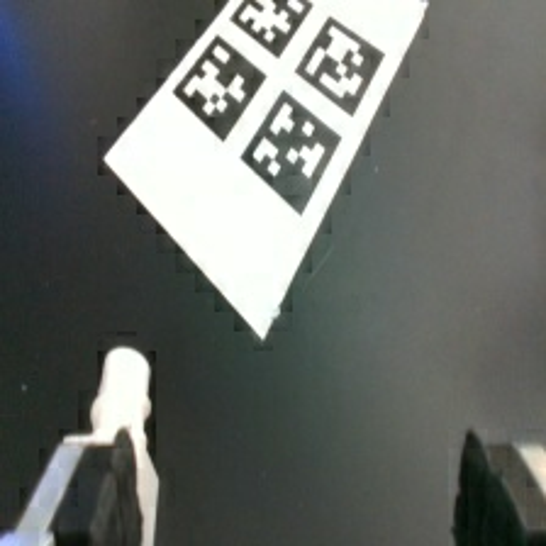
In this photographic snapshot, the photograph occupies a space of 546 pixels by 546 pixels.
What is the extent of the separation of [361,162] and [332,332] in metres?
0.074

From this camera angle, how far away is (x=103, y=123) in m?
0.262

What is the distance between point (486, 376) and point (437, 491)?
0.045m

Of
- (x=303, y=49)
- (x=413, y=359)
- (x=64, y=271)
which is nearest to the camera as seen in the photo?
(x=413, y=359)

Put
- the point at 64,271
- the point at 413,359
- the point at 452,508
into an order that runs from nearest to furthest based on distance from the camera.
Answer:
1. the point at 452,508
2. the point at 413,359
3. the point at 64,271

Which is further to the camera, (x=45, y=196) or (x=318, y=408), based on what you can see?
(x=45, y=196)

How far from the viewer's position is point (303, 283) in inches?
8.39

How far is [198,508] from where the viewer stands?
0.568 ft

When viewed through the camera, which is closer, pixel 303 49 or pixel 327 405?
pixel 327 405

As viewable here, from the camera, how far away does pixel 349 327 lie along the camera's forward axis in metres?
0.203

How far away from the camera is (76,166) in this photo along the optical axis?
0.817 ft

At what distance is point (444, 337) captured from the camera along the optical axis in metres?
0.199

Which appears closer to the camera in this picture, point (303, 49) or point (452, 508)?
point (452, 508)

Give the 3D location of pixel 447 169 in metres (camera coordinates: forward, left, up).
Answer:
(0.239, -0.106, 0.035)

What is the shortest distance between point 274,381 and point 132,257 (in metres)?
0.094

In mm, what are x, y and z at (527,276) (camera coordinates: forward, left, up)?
(211, -137, -2)

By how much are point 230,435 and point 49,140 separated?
6.94 inches

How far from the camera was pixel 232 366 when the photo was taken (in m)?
0.197

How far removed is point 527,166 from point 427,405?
0.121 m

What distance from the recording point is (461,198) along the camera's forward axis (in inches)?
9.09

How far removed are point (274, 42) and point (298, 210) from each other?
0.315ft

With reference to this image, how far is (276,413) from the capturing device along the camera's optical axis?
188 mm

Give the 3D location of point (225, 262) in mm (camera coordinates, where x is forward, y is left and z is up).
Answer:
(219, 29, 2)
